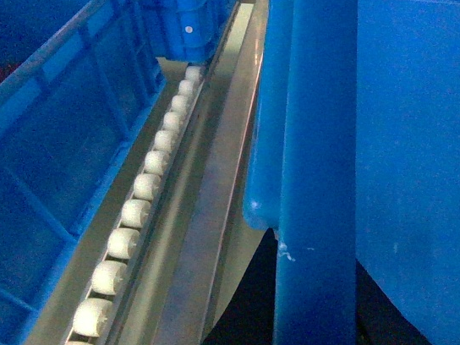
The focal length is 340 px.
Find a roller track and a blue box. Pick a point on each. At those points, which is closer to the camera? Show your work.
Roller track: pixel (148, 185), depth: about 38.2 cm
Blue box: pixel (64, 105), depth: about 29.9 cm
Depths: 29.9 < 38.2
Closer: blue box
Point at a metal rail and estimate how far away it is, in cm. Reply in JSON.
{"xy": [233, 165], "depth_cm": 35.3}
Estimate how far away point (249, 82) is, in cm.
42.5
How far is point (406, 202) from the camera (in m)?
0.230
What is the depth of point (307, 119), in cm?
7.2
